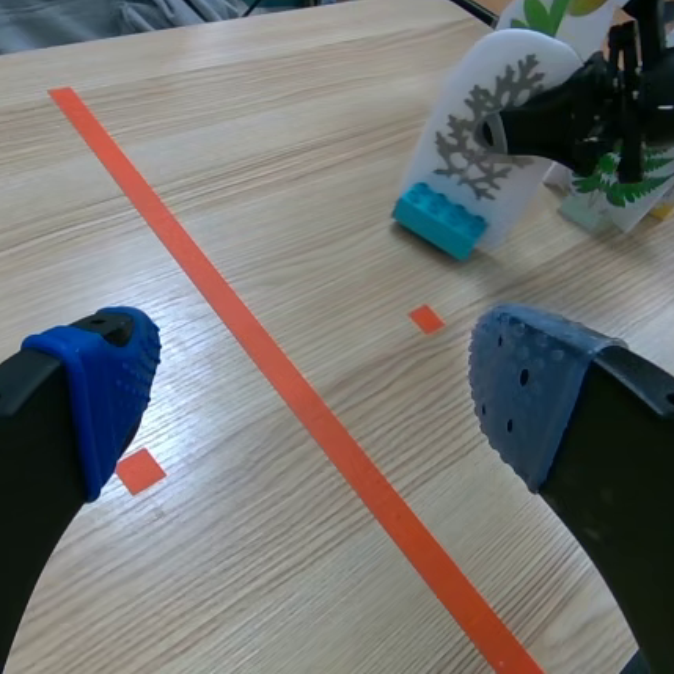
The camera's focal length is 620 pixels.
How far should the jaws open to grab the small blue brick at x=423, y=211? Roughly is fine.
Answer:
roughly 0.03 m
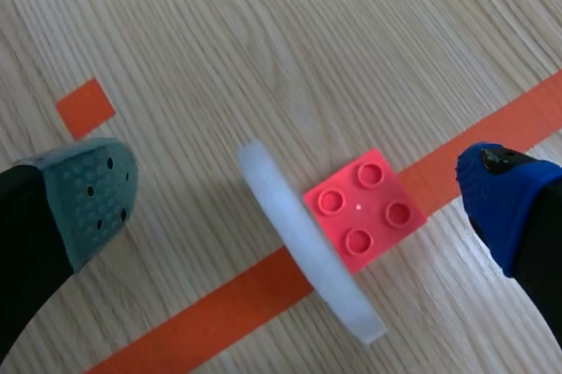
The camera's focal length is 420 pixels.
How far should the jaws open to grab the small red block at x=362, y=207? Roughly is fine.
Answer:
roughly 0.03 m
